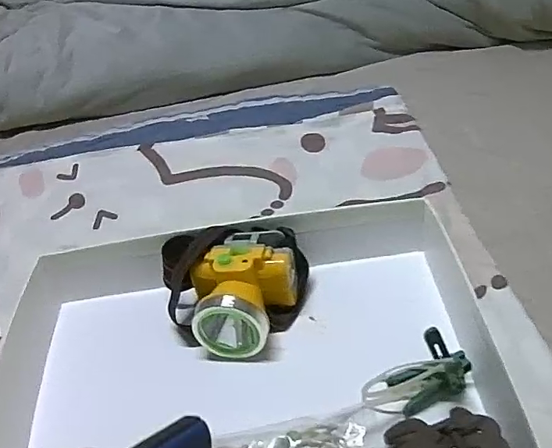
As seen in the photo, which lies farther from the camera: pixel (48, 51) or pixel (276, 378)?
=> pixel (48, 51)
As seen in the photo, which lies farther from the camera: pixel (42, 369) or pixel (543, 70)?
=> pixel (543, 70)
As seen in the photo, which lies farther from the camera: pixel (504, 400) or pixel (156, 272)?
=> pixel (156, 272)
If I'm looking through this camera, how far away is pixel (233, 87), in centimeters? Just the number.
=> 76.3
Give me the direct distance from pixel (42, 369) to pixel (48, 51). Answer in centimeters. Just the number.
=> 50.7
